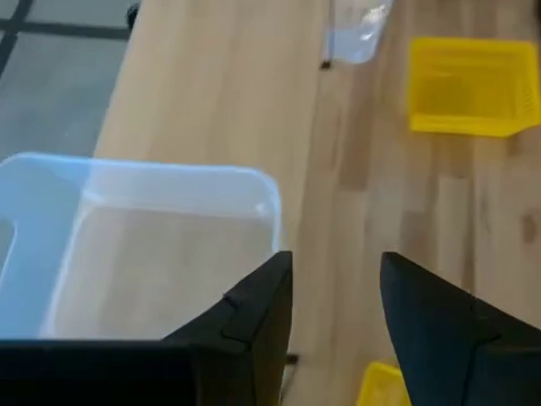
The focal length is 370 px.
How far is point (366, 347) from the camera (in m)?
0.410
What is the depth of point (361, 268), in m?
0.435
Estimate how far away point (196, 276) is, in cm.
29.5
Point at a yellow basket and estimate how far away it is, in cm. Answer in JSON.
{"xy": [473, 77], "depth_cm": 49.6}
